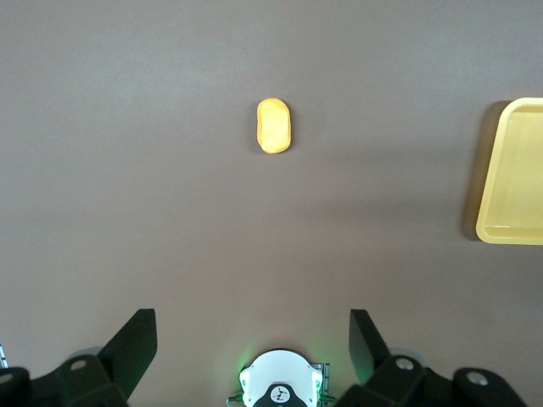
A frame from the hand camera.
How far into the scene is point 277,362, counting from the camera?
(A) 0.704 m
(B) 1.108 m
A
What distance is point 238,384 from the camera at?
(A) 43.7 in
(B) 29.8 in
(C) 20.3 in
B
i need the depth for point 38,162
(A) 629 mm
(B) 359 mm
A
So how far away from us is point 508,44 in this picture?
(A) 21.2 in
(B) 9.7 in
A
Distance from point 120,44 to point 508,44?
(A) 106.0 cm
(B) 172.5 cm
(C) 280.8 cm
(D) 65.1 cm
D
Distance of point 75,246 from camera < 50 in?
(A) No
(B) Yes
B
